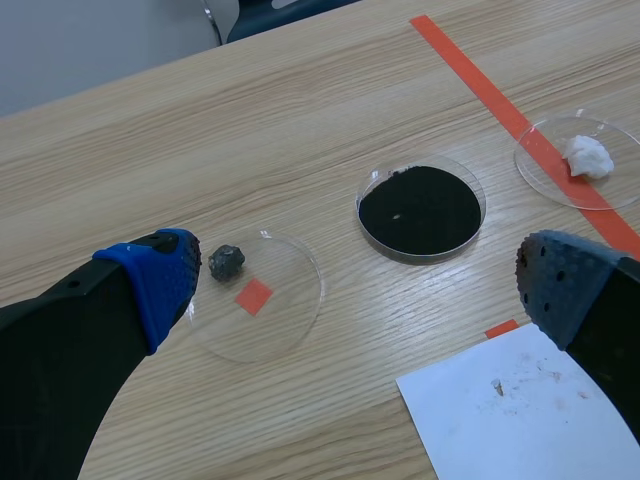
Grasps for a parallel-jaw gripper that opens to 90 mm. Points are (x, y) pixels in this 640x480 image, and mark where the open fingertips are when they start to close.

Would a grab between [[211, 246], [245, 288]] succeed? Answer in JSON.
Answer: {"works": true}

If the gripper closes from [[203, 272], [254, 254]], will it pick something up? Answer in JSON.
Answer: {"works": true}

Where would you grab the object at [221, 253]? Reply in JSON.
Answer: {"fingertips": [[214, 247], [243, 286]]}

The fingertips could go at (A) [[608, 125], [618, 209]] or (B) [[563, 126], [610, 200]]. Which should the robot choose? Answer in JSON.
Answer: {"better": "B", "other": "slips"}

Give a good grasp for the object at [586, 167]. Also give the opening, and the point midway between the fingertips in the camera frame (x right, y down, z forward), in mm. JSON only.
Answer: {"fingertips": [[550, 162], [620, 159]], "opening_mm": 48, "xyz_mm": [188, -62, 280]}

